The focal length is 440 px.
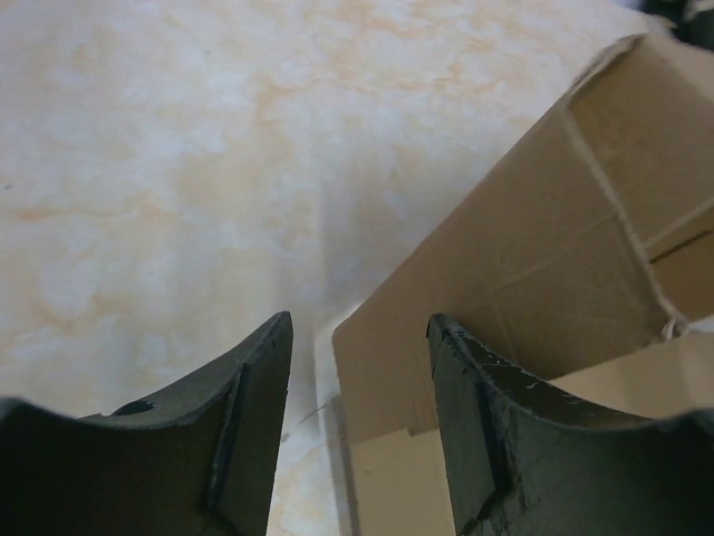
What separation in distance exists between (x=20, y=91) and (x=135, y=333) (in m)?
0.148

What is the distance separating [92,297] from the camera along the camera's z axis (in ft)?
0.718

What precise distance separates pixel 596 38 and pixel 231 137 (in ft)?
1.401

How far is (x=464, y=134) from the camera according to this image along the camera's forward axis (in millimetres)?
352

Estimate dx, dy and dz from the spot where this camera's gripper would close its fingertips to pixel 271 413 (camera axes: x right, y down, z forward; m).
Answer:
(-0.025, 0.020, -0.033)

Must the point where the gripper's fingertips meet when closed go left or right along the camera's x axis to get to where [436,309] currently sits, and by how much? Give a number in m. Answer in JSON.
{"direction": "right", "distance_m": 0.026}

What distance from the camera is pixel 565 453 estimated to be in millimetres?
51

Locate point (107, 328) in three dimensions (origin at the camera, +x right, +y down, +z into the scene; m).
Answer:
(-0.128, 0.030, 0.217)

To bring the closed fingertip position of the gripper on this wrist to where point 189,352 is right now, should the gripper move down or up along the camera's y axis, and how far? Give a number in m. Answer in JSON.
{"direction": "down", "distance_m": 0.025}

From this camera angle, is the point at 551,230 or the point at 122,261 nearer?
the point at 551,230

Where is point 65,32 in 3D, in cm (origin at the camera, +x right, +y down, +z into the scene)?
(-17.5, -13.8, 25.3)

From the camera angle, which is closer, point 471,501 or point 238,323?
point 471,501

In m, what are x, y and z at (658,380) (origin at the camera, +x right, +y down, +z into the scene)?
(0.239, 0.090, 0.348)

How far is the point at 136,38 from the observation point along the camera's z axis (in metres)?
0.269

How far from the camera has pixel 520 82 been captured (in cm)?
40.0

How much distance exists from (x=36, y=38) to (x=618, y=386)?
44.8cm

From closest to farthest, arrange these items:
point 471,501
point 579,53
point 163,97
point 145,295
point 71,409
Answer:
point 471,501 → point 71,409 → point 145,295 → point 163,97 → point 579,53

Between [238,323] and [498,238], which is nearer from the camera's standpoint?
[498,238]

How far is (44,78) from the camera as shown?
0.241 metres

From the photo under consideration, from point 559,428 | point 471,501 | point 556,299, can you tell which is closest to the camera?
point 559,428

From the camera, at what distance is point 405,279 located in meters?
0.175

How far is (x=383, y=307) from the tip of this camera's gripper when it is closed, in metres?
0.041

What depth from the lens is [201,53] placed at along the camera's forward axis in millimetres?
283

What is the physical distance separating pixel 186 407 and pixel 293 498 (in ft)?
0.592

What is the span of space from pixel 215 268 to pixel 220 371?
0.161 meters

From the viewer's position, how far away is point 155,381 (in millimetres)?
218

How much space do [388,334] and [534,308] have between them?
0.076 metres
